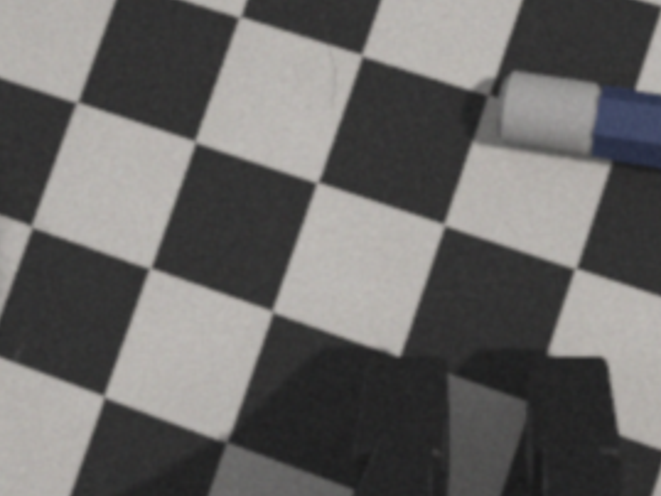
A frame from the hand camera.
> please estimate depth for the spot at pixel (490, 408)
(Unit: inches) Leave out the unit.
6.6
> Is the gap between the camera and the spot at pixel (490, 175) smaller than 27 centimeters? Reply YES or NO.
YES
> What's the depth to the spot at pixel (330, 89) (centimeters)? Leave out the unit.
17.7
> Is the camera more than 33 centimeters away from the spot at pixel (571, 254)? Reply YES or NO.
NO
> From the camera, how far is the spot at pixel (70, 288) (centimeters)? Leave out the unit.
18.4
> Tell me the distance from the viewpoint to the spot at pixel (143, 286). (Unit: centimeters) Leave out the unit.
18.2
